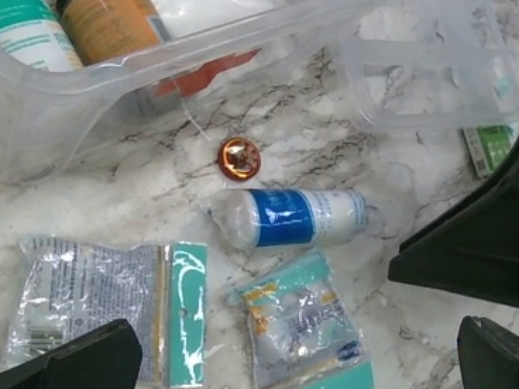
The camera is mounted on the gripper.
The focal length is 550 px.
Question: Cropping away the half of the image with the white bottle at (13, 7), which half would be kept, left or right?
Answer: right

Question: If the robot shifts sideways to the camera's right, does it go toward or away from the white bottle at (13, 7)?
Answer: away from

